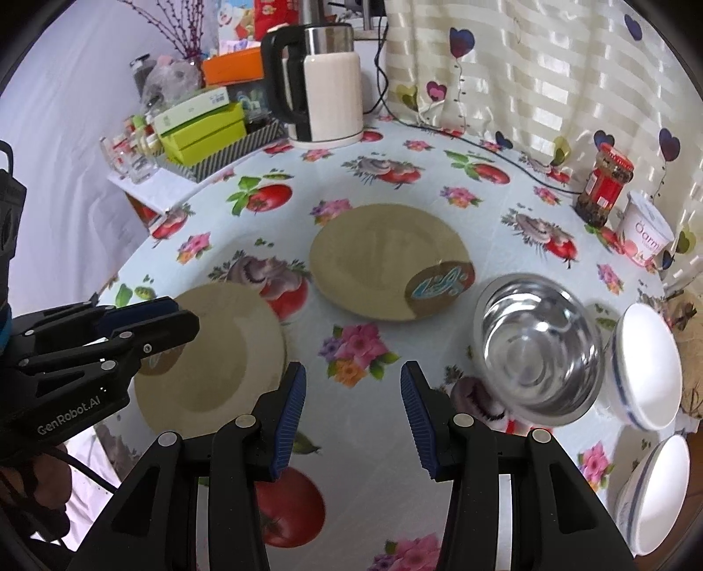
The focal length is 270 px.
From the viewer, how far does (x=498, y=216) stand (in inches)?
11.78

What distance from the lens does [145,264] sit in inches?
11.43

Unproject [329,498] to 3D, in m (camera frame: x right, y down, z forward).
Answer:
(-0.014, 0.136, 0.147)

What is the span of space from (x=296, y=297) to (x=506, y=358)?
0.633ft

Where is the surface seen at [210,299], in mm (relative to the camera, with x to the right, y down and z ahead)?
(-133, 1, 231)

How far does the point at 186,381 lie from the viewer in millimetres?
195

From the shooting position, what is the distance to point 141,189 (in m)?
0.45

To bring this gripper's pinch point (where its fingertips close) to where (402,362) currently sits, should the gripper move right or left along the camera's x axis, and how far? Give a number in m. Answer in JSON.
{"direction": "right", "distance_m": 0.039}

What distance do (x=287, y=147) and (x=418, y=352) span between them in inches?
17.26

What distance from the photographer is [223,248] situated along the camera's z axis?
28.9 cm

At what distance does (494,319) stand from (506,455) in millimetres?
155

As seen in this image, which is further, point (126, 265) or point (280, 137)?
point (280, 137)

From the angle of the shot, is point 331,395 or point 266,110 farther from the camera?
point 266,110

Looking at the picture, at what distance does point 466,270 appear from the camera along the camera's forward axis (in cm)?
22.3

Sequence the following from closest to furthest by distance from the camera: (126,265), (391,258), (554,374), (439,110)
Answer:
(554,374) → (391,258) → (126,265) → (439,110)

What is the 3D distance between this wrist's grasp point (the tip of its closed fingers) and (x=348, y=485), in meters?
0.09

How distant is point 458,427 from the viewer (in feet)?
0.23

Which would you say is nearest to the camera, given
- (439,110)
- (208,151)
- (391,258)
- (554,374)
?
(554,374)

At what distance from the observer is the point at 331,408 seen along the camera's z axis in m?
0.18

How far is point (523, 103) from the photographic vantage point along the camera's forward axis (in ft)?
1.04

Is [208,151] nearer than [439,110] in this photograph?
Yes

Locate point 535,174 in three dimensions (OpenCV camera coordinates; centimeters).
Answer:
(34.4, -23.1, 37.6)

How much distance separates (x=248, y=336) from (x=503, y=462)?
0.20 meters

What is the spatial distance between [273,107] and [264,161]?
0.366ft

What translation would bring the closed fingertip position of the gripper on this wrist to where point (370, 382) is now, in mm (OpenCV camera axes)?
(13, 26, 66)

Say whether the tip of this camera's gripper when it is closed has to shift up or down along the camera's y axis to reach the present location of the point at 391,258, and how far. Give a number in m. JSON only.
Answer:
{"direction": "up", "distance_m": 0.075}

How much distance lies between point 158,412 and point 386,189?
14.14 inches
